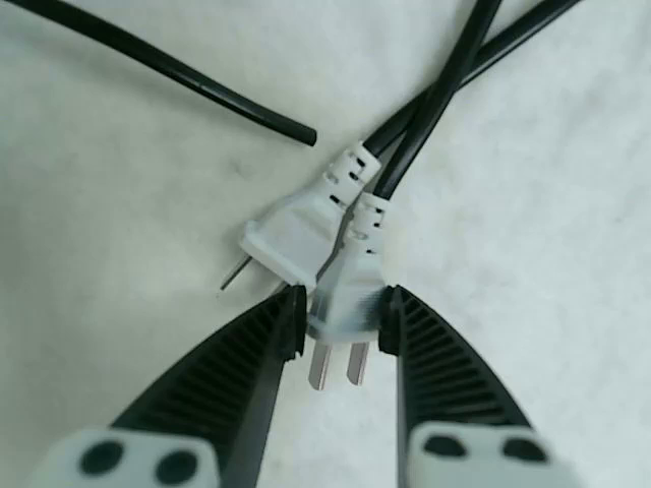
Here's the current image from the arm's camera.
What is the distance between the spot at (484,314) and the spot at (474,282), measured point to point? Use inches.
roughly 0.4 in
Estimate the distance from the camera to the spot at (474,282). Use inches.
roughly 4.9 in
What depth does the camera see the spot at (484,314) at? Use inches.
roughly 5.0 in
